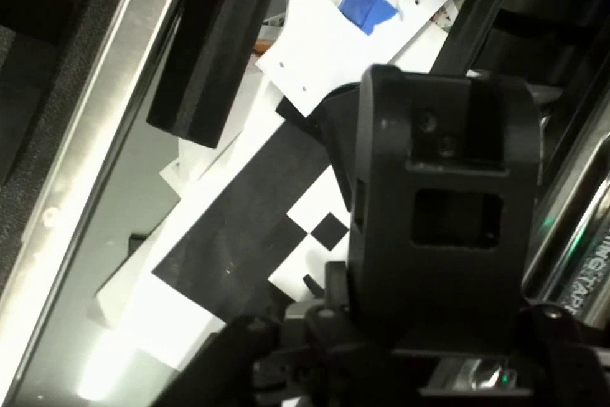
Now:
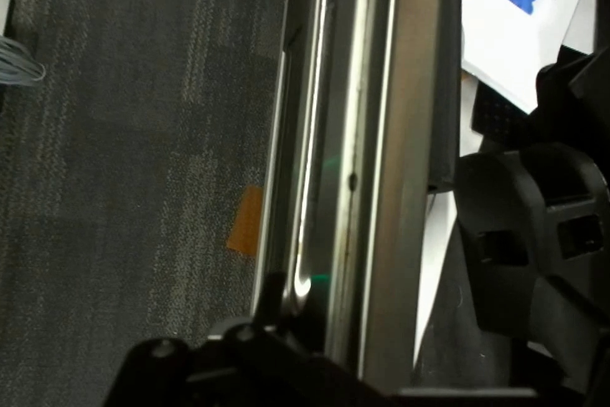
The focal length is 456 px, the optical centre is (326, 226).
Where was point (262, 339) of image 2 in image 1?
on the gripper
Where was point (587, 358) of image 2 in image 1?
on the gripper
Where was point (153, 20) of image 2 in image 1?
out of view
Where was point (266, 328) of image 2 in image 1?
on the gripper
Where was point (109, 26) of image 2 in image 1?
out of view
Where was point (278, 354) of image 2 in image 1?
on the gripper
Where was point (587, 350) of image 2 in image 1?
on the gripper
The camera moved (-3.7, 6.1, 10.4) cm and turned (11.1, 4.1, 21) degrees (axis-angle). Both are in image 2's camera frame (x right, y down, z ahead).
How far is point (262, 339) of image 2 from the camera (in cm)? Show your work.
Match in image 1: it moves with the camera, so can't triangulate
Depth: about 11.3 cm
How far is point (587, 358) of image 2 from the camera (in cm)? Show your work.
Match in image 1: it moves with the camera, so can't triangulate
Depth: about 13.0 cm
